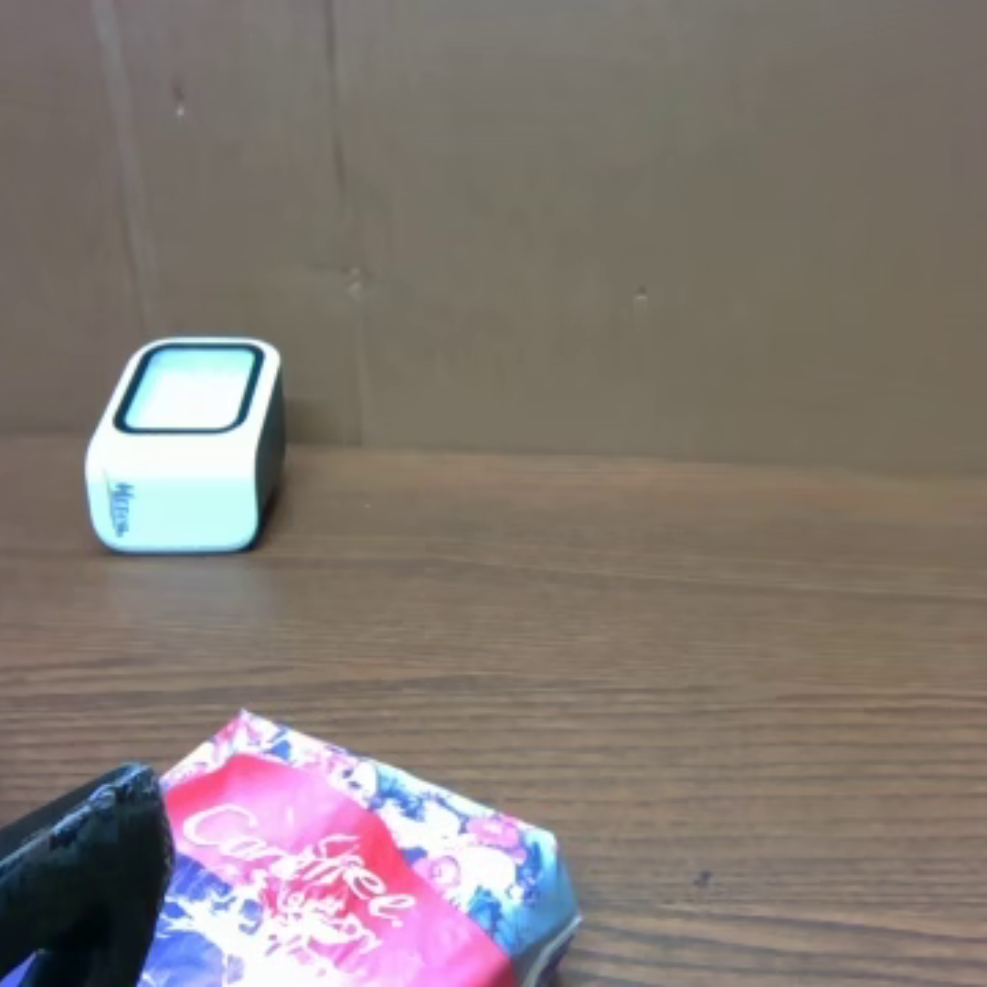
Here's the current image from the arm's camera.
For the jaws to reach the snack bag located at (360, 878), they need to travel six centimetres left, twelve centimetres down and nine centimetres forward.
